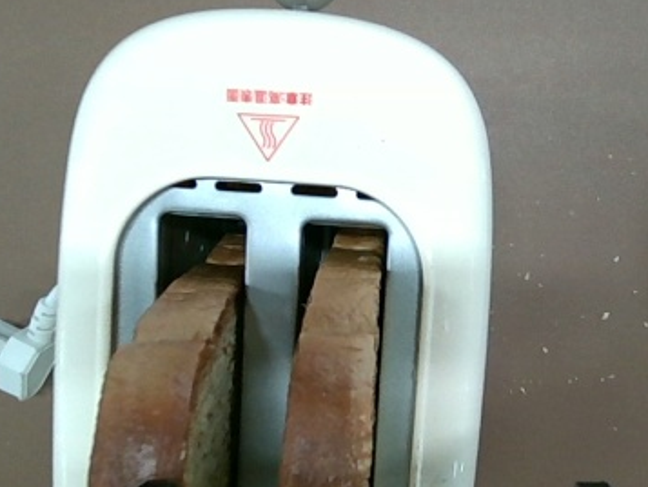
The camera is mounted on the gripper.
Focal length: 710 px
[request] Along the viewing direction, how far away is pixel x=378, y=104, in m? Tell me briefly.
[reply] The range from the camera to pixel x=378, y=104 is 0.199 m.
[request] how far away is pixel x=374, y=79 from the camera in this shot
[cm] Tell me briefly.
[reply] Pixel x=374, y=79 lies at roughly 19.9 cm from the camera.
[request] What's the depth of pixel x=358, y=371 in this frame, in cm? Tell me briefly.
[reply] The estimated depth of pixel x=358, y=371 from the camera is 15.4 cm.
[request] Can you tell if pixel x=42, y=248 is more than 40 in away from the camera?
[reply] no
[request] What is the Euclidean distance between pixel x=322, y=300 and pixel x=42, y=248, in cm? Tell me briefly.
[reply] The 3D distance between pixel x=322, y=300 and pixel x=42, y=248 comes to 25.0 cm.
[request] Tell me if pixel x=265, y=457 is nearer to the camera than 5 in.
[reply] no
